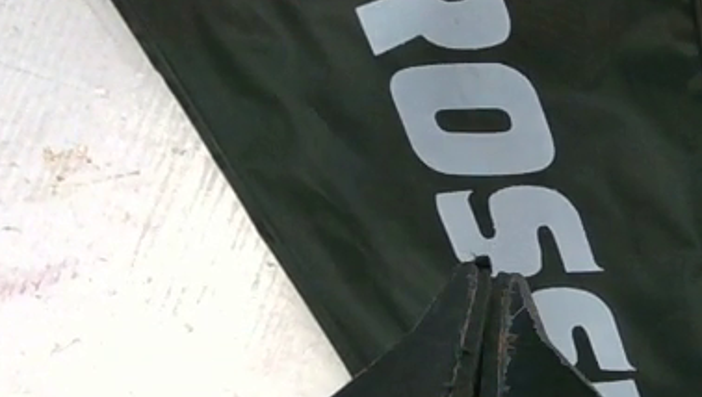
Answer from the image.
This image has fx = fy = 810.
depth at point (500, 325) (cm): 11.0
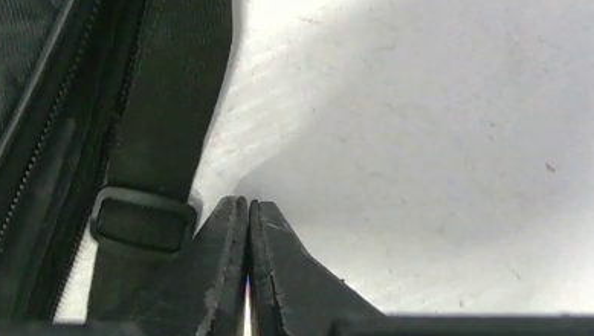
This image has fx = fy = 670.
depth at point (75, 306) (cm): 16.3
